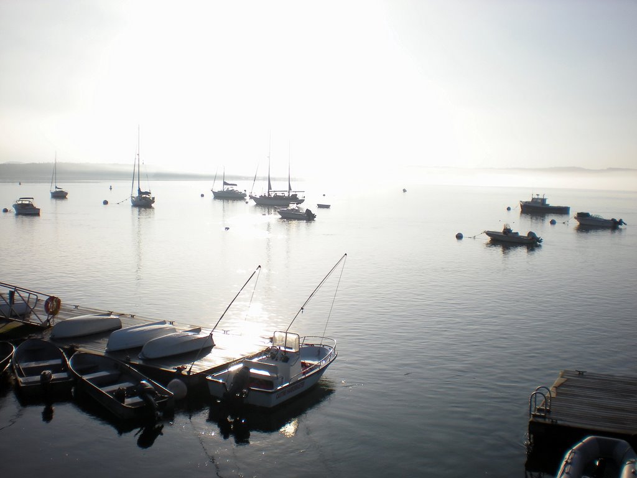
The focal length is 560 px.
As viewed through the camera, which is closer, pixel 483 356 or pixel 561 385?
pixel 561 385

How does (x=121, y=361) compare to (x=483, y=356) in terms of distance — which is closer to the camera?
(x=121, y=361)

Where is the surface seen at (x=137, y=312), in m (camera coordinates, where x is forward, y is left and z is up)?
(39.44, 12.81, -5.21)

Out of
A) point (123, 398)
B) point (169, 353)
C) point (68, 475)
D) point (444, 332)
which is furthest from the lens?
point (444, 332)

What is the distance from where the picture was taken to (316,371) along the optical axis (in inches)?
1020

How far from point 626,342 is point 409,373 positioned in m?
16.5

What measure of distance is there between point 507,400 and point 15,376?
22.7 m

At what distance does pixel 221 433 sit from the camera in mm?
22141

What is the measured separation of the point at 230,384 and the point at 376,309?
2034cm

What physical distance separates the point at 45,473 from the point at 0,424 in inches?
192

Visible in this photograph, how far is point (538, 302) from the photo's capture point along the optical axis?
153 feet

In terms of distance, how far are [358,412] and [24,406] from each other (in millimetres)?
14347

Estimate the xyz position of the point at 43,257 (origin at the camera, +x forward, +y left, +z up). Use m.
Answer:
(62.41, 30.78, -2.05)

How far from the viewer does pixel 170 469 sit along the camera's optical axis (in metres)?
19.5

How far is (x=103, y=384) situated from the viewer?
24703mm

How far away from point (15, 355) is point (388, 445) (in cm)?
1819

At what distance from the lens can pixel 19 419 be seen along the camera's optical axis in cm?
2277

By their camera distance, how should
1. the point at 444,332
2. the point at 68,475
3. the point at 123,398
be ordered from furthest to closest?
the point at 444,332 > the point at 123,398 > the point at 68,475

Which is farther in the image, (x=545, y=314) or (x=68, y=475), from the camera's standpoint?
(x=545, y=314)

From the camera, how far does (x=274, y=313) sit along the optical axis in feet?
134

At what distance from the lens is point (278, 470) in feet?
64.4

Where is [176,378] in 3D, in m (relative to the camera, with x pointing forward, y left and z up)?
(25.23, 6.40, -6.29)

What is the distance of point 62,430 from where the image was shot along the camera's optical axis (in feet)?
72.2
